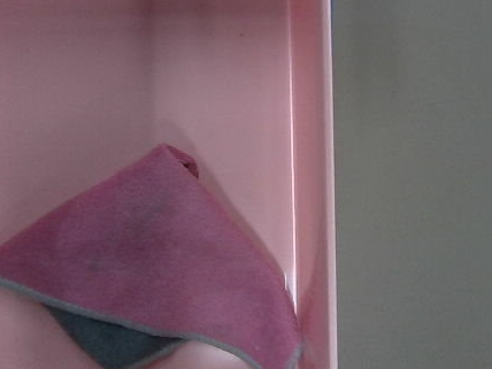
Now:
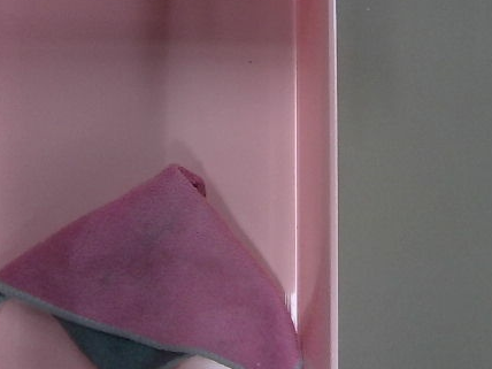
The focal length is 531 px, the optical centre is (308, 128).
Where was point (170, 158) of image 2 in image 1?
[161, 137]
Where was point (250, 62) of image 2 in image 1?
[241, 35]
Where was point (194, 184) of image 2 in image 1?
[185, 164]
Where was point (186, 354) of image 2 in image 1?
[182, 339]
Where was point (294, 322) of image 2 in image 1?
[294, 304]
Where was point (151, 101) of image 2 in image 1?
[138, 78]
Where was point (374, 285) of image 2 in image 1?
[376, 266]
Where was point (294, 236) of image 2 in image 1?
[292, 216]
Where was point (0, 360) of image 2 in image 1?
out of view
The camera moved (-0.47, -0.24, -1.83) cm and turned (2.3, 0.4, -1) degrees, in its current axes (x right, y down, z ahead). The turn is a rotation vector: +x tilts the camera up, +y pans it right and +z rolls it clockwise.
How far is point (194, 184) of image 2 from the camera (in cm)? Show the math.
In image 1: (185, 164)
Lens distortion: small
Without the rotation = (185, 164) rotated by (-2.3, -0.4, 1) degrees = (180, 183)
Shift in x = 180 - 194 = -14 px
Pixels from centre = 180 - 308 = -128 px
Depth = (focal length * move right - pixels from centre * move ahead) / shift = (531 * (-0.47) - (-128) * (-1.83)) / (-14) = (-249.57 - 234.24) / (-14) = -483.81 / (-14) = 34.6 cm
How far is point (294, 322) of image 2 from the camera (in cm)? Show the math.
In image 1: (294, 304)
Lens distortion: small
Without the rotation = (294, 304) rotated by (-2.3, -0.4, 1) degrees = (287, 328)
Shift in x = 287 - 294 = -7 px, too small to triangulate
Depth by eye: about 36.4 cm
